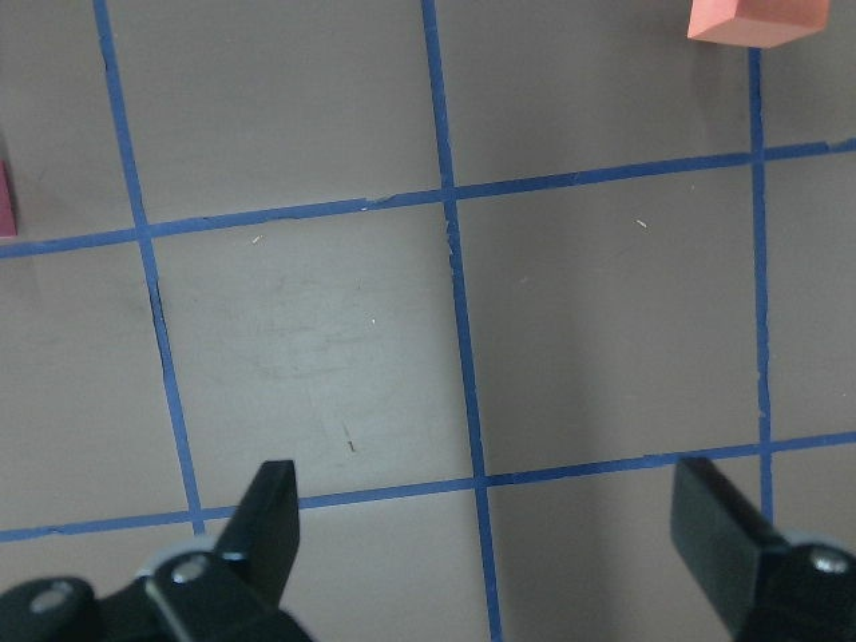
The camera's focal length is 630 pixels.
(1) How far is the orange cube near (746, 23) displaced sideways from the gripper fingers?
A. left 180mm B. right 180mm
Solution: B.
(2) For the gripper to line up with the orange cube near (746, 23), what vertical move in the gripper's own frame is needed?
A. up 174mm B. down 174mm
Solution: A.
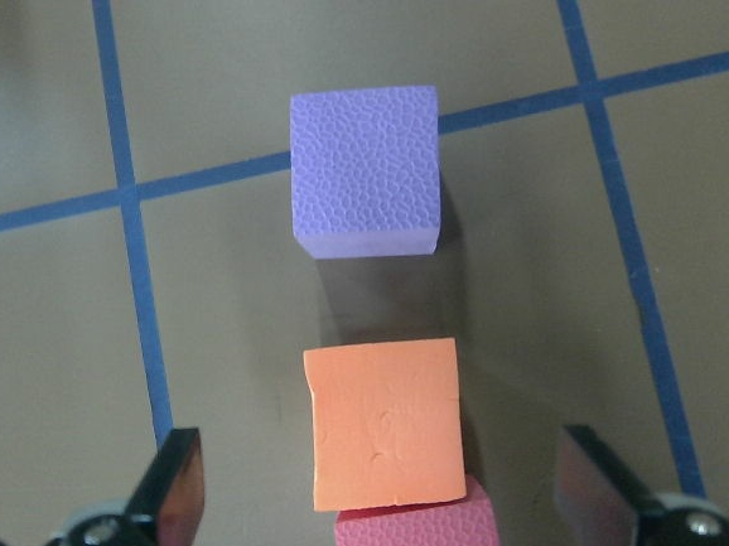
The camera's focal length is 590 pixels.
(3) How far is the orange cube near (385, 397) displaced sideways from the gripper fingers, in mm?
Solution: Right 6mm.
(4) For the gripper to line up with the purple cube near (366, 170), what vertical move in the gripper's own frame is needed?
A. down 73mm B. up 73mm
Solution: B.
